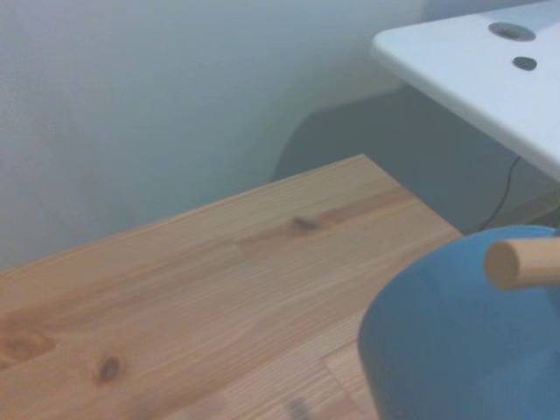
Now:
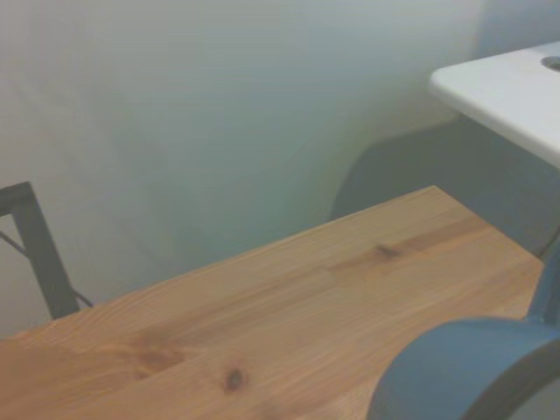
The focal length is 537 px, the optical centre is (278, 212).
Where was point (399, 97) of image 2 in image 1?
[342, 62]
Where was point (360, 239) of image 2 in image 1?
[276, 211]
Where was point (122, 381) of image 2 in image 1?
out of view
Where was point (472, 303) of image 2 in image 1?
[388, 280]
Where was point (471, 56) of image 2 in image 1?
[419, 21]
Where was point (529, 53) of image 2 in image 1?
[477, 18]
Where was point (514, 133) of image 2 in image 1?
[452, 100]
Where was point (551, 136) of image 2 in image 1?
[490, 104]
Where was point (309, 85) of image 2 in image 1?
[242, 45]
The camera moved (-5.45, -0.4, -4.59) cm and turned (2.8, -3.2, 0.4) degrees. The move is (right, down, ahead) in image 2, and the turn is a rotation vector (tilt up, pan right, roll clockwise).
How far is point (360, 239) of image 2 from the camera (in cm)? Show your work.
Match in image 1: (276, 211)
Lens distortion: small
Without the rotation = (276, 211) rotated by (-2.8, 3.2, -0.4) degrees = (306, 237)
Shift in x = 306 - 360 = -54 px
Pixels from centre = 306 - 278 = 28 px
Depth = (focal length · move right - pixels from centre · move ahead) / shift = (537 · (-5.45) - 28 · (-4.59)) / (-54) = (-2926.65 - (-128.52)) / (-54) = -2798.13 / (-54) = 51.8 cm
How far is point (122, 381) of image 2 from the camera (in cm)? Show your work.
Match in image 1: out of view, so can't triangulate
Depth ≈ 38.6 cm
